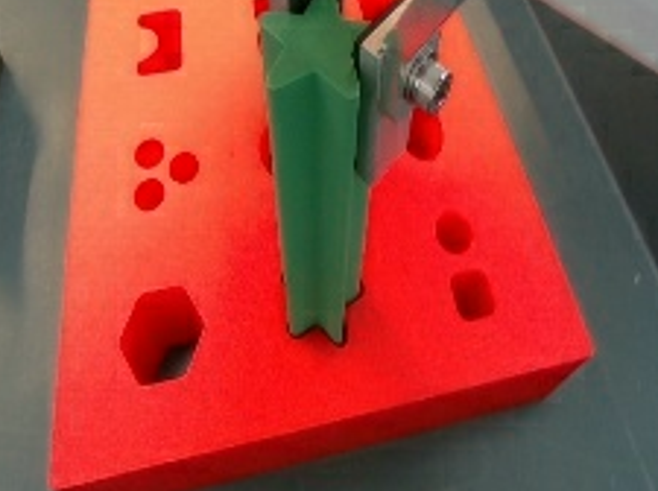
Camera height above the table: 0.236 m
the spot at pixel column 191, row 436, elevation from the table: 0.049 m
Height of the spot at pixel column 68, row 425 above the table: 0.049 m
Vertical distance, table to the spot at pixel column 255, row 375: 0.049 m
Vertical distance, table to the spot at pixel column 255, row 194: 0.049 m
